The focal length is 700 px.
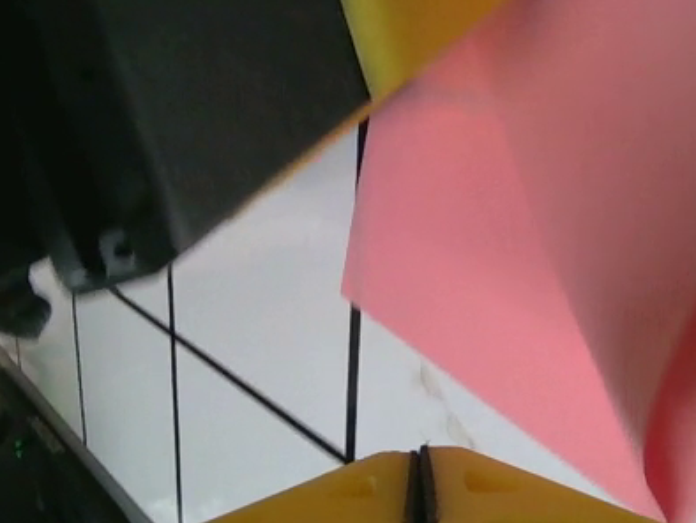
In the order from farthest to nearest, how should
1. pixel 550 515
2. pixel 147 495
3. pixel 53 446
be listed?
pixel 53 446 > pixel 147 495 > pixel 550 515

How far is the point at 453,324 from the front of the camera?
151 millimetres

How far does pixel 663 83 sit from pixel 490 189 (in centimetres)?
4.0

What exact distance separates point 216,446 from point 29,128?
17.2 centimetres

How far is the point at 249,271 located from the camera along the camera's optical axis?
0.212 meters

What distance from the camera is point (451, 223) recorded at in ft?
0.476

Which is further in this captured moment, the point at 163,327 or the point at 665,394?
the point at 163,327

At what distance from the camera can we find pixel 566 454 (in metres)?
0.134

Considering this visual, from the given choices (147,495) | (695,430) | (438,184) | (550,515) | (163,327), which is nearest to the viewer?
(550,515)

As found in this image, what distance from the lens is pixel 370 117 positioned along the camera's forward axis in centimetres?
15.8

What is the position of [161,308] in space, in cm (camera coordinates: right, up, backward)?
(-6.8, -1.7, -26.5)

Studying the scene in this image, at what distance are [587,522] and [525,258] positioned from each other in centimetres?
7.0

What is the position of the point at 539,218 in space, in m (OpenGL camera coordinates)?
(0.036, 0.008, -0.128)

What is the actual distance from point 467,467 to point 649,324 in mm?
51

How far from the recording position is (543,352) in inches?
5.25

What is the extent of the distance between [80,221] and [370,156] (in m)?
0.073

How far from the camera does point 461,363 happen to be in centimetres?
15.1

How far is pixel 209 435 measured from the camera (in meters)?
0.255

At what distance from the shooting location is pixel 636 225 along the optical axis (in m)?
0.113

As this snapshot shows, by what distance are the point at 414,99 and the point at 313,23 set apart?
0.199 ft

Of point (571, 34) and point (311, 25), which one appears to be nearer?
point (311, 25)

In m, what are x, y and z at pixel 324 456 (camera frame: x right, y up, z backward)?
(-0.006, -0.055, -0.201)

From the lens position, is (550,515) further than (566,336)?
No
